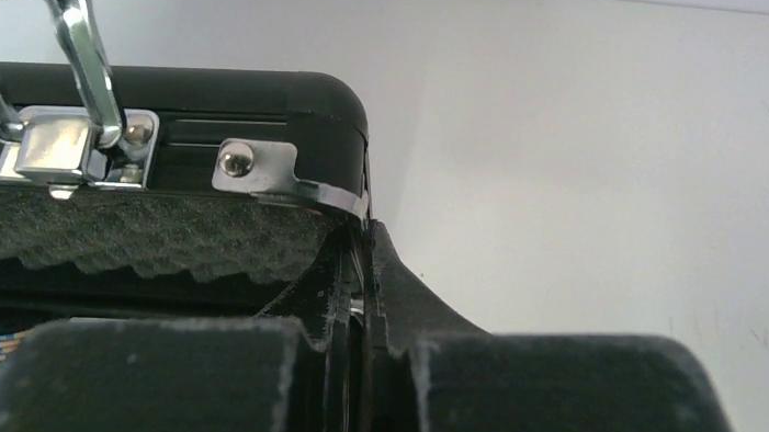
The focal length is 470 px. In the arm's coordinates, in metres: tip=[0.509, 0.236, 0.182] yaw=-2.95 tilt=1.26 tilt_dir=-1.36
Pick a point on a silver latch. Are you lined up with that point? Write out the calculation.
Silver latch: at (59, 144)
Spot straight below the gripper: (358, 230)
Error right in the image ≈ -0.065 m
Error up in the image ≈ 0.007 m
Image right, in the arm's axes = (cos(yaw), sin(yaw)) = (cos(-2.95), sin(-2.95)) = (-0.982, -0.190)
Image up, in the arm's axes = (-sin(yaw), cos(yaw)) = (0.190, -0.982)
Move = error right × image right + error up × image up = -0.065 × (-0.982, -0.190) + 0.007 × (0.190, -0.982) = (0.065, 0.005) m
New position = tip + move = (0.509, 0.236) + (0.065, 0.005) = (0.574, 0.241) m
Distance to move = √(0.065² + 0.005²) = 0.065 m
Lined up (within 0.02 m)? 0.065 ≥ 0.02, so no
